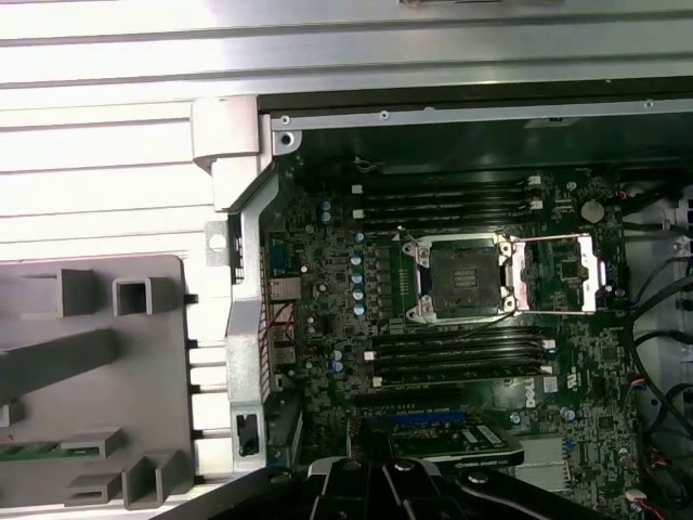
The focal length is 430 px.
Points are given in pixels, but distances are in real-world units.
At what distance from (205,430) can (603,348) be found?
1.157 ft

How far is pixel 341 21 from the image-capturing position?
38.4 centimetres

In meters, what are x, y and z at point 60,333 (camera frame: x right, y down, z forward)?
(-0.247, 0.058, 0.368)

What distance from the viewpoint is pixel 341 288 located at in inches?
14.21

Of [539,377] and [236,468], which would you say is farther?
[539,377]

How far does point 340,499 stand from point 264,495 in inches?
0.64

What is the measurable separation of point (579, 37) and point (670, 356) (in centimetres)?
29.9

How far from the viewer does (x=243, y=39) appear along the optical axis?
0.383 meters

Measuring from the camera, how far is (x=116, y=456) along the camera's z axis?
1.203 feet

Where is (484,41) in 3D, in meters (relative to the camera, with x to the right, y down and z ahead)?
(0.126, -0.202, 0.383)

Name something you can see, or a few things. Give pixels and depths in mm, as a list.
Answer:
- cpu socket (465,276): 362 mm

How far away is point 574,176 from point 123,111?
0.402m

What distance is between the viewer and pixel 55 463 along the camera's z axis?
365mm

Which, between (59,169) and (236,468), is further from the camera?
(59,169)

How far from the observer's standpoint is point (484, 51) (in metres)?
0.383

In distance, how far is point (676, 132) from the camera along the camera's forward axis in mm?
268

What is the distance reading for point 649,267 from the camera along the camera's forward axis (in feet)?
1.253
